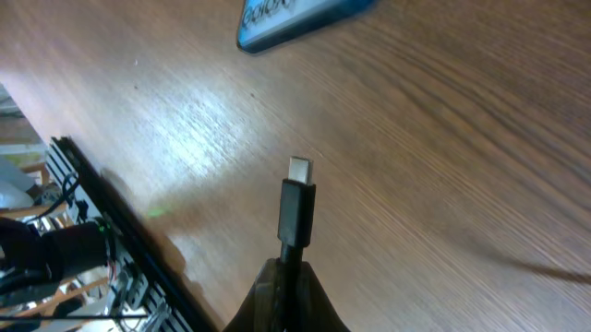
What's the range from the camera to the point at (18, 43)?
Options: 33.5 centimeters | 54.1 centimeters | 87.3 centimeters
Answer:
54.1 centimeters
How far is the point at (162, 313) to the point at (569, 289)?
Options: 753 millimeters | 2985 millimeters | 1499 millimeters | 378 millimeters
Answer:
378 millimeters
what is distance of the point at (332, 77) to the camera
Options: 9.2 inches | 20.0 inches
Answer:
9.2 inches
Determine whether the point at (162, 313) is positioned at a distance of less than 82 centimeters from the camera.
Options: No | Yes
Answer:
Yes
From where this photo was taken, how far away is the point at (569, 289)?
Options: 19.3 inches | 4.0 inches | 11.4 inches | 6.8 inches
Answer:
6.8 inches
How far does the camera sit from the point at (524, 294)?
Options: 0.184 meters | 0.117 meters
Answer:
0.184 meters
